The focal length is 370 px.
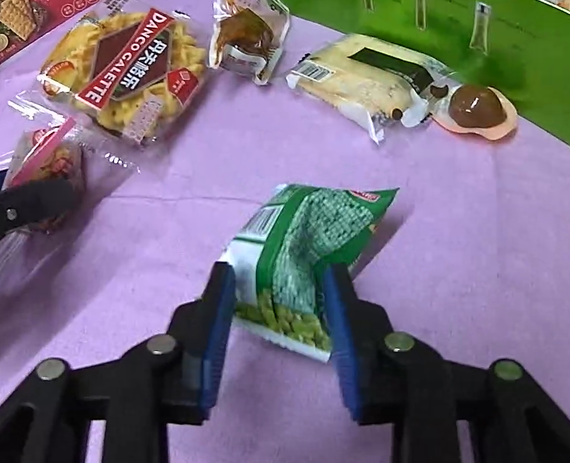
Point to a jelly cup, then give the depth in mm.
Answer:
(475, 106), 156 mm

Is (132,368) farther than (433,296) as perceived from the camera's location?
No

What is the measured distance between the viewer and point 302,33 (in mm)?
231

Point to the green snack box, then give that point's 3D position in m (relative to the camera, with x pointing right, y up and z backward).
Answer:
(475, 42), at (0.096, 0.090, -0.149)

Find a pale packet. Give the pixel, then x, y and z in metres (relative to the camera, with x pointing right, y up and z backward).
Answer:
(373, 79), at (0.046, 0.077, -0.173)

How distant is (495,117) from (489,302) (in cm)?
9.0

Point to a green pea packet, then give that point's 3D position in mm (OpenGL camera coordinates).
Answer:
(306, 247), at (7, -5, -121)

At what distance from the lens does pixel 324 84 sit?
18.2 cm

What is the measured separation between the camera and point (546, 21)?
108mm

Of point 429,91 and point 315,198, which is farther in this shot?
point 429,91

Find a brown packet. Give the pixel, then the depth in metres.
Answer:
(249,36), 0.189 metres

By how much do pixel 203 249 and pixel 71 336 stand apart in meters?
0.08

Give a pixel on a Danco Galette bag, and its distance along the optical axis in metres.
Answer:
(132, 67), 0.180 metres

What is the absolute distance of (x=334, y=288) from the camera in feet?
0.34

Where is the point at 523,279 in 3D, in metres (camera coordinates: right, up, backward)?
(0.094, -0.022, -0.124)

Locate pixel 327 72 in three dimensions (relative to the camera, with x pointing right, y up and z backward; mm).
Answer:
(23, 84, -184)

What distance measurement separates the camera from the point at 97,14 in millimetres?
178

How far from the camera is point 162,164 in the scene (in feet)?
0.64

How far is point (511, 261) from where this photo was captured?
0.13 metres

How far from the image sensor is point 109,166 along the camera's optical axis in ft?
0.67

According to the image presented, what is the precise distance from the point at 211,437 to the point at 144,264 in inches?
3.32

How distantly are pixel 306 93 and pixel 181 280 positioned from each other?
121 mm

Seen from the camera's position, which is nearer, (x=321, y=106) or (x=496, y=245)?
(x=496, y=245)
